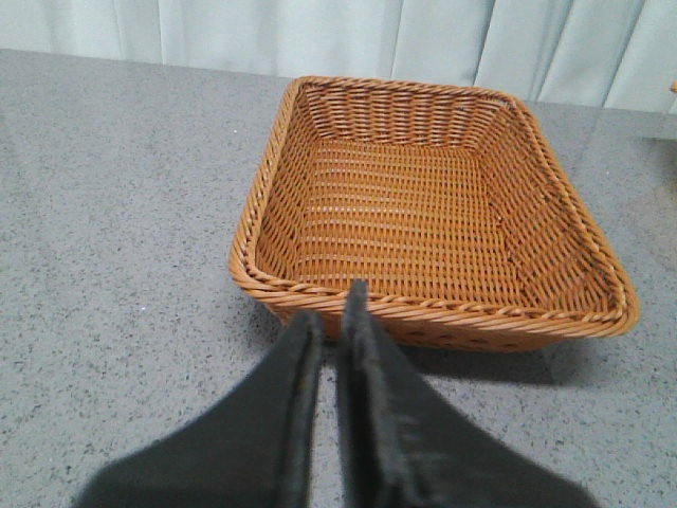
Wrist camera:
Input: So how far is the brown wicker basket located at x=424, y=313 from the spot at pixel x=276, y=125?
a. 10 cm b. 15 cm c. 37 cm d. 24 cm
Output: d
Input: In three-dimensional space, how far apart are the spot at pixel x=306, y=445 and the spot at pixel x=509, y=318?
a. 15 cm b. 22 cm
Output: b
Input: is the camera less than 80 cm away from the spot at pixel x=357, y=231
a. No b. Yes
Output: b
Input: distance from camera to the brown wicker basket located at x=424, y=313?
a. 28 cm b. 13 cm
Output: a
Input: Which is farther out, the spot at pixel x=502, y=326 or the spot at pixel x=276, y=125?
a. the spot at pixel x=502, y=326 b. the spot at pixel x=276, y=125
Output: b
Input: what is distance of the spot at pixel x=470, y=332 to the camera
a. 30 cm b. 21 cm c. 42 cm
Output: a
